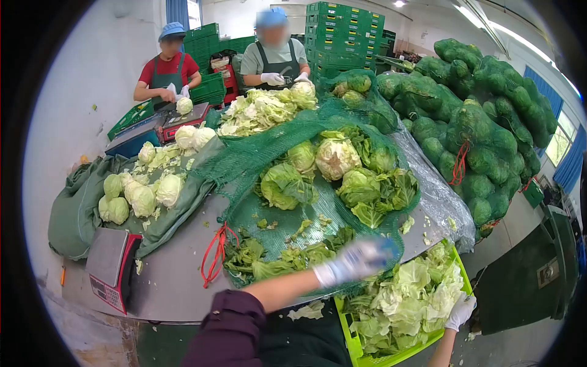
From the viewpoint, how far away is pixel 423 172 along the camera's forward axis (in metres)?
0.820

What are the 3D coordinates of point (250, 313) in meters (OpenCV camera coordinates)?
(-0.104, 0.211, 0.269)

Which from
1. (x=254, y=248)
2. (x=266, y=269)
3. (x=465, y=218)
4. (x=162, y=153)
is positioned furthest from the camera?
(x=162, y=153)

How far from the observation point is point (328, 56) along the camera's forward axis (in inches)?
80.85

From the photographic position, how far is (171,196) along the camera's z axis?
56.8cm

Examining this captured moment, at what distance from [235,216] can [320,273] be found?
39.3cm

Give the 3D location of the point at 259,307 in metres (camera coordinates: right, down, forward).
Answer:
(-0.098, 0.219, 0.301)

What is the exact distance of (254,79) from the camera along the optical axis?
102.8 cm

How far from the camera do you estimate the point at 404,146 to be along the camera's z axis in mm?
961

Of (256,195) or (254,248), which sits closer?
(254,248)

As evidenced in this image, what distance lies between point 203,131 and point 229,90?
2.363m

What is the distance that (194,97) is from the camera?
5.428 feet

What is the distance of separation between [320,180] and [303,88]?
1.973 ft

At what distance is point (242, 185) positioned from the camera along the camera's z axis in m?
0.584

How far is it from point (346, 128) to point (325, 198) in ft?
1.022

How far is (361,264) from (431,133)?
873mm

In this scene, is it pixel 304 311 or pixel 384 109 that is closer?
pixel 304 311

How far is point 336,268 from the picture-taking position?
0.389 meters

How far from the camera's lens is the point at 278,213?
62.4cm

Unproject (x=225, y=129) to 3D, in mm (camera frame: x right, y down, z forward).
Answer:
(-466, -351, 917)

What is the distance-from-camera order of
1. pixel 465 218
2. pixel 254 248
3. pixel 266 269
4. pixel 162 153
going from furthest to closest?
1. pixel 162 153
2. pixel 465 218
3. pixel 254 248
4. pixel 266 269

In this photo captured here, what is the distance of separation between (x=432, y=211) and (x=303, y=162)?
1.892ft

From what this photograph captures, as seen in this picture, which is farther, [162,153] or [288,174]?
[162,153]
